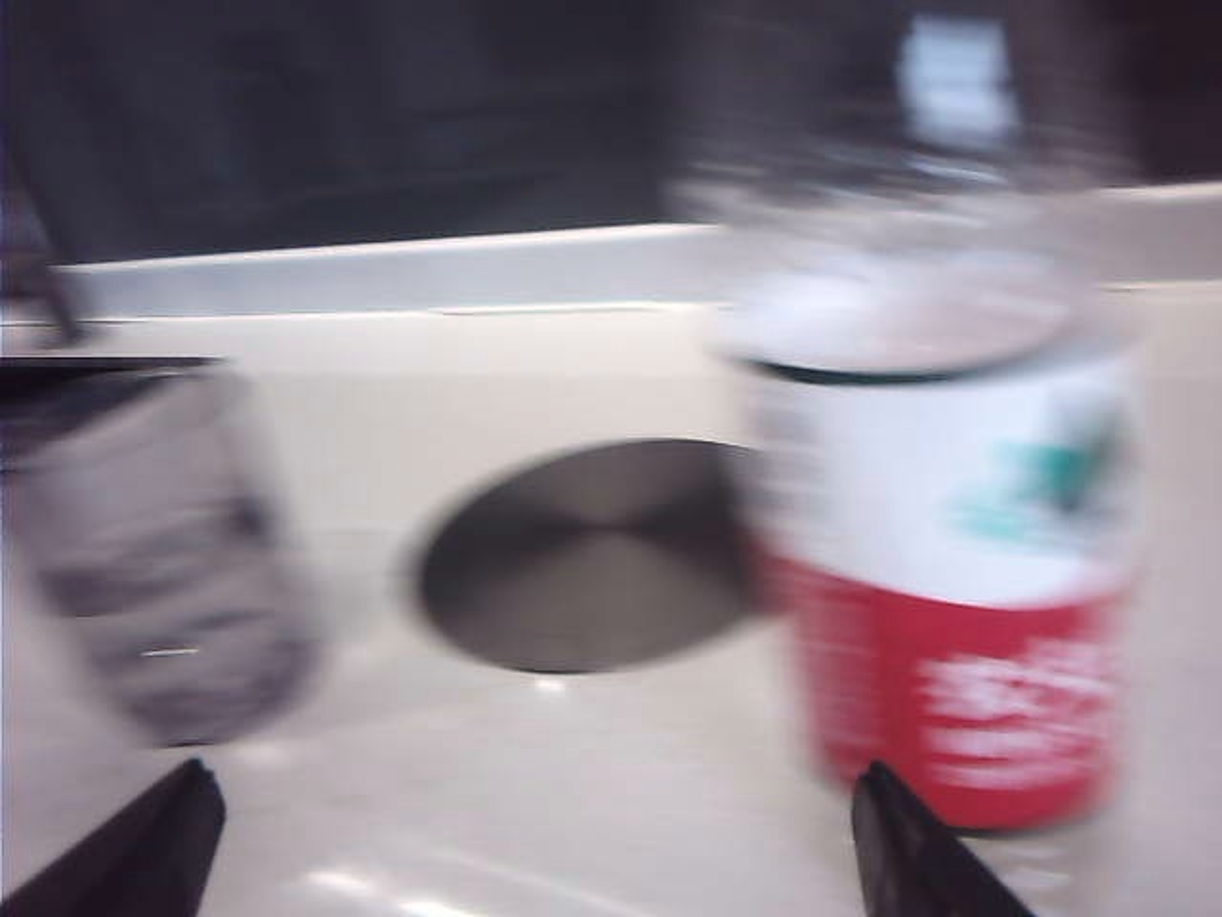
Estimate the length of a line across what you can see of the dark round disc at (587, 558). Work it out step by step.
Physical size ~ 12.7 cm
Opposite edges: (423, 576), (740, 543)
Size in the image = sqrt((740 - 423)**2 + (576 - 543)**2) = 319 px
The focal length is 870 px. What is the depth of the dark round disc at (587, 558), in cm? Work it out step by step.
Depth = focal length * physical size / size in the image = 870 * 12.7 / 319 = 34.6 cm
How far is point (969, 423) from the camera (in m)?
0.129
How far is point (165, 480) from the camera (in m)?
0.239
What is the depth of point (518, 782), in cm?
24.2
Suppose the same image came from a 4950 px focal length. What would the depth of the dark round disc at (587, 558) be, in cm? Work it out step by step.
Depth = focal length * physical size / size in the image = 4950 * 12.7 / 319 = 197.1 cm
